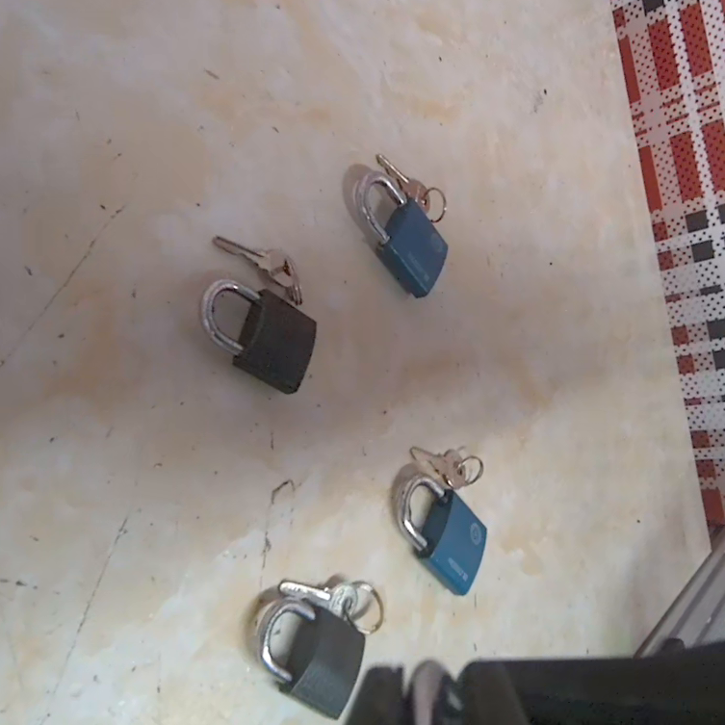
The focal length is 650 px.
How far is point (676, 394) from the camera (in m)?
0.64
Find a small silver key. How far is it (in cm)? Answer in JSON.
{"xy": [274, 265], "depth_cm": 28.1}
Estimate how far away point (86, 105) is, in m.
0.23
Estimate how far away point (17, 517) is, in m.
0.19
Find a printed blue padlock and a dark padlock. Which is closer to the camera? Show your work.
Printed blue padlock: at (448, 542), depth ~ 32.3 cm
Dark padlock: at (274, 346), depth ~ 26.2 cm
Comparison: 26.2 < 32.3
Closer: dark padlock
